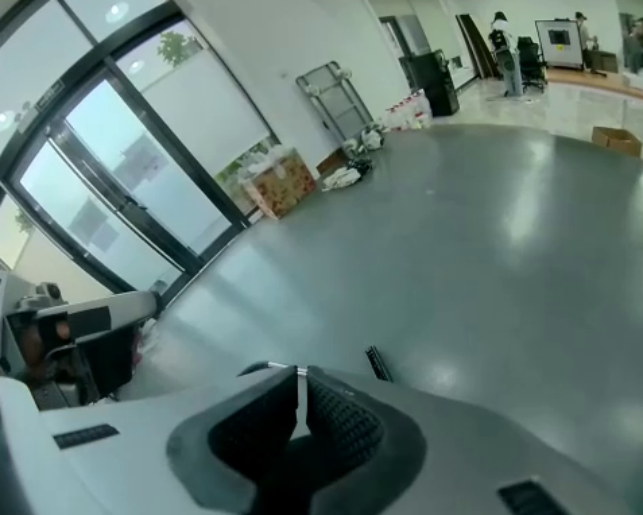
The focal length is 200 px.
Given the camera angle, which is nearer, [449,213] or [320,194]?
[449,213]

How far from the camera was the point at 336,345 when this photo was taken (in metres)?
0.839

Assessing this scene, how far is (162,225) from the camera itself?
1758mm

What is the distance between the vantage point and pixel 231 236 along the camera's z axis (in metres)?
2.241

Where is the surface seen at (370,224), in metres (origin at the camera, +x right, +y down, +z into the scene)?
(0.317, -0.216, 1.312)

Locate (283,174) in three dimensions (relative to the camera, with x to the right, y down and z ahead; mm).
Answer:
(-365, -827, 1925)

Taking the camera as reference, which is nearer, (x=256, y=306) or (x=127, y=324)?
(x=127, y=324)

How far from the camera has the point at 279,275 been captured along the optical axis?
137.8cm

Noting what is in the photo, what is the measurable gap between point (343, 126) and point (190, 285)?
8.361 ft

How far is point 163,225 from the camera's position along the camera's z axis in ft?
5.815

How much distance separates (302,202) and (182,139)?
4.647 ft

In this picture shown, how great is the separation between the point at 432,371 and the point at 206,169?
2.447 meters

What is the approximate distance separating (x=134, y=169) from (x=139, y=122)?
47.2cm

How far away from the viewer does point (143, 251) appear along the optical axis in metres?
1.723

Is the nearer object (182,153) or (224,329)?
(224,329)

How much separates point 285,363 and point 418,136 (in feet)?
7.952

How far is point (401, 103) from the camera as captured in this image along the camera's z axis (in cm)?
255.4

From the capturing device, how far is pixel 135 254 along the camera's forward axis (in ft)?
5.496

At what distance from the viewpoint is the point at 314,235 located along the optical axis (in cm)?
151.9

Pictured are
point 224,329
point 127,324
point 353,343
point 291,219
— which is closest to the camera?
point 127,324

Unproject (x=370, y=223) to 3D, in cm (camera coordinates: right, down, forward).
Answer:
(31.8, -22.5, 131.4)

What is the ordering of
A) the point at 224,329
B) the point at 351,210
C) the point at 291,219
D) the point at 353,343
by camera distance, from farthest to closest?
the point at 291,219 > the point at 351,210 > the point at 224,329 > the point at 353,343

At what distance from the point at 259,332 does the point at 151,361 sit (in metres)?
1.385
